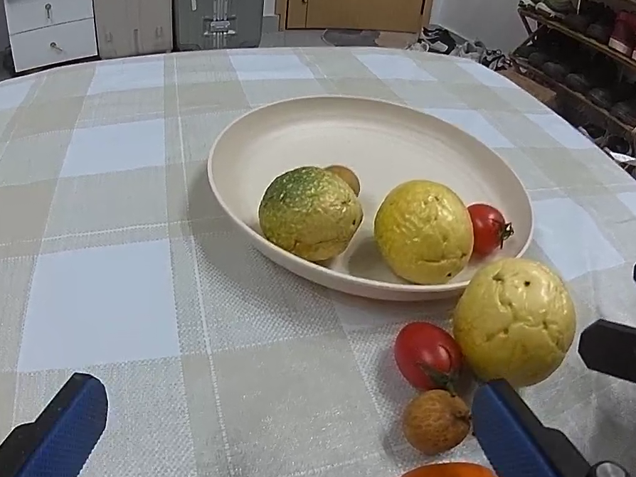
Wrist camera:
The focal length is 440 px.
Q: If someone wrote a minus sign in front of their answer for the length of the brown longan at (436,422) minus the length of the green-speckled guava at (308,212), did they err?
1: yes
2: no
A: 2
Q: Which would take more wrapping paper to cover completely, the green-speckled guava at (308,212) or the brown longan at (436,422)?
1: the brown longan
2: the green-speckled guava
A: 2
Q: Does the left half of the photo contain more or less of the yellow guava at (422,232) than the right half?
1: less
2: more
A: 1
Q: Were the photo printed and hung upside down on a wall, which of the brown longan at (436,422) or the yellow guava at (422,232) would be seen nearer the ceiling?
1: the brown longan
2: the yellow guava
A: 1
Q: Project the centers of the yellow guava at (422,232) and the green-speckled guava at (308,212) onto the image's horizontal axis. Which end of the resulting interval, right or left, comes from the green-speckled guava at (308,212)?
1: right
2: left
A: 2
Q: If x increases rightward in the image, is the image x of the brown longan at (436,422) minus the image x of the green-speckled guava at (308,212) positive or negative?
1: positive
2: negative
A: 1
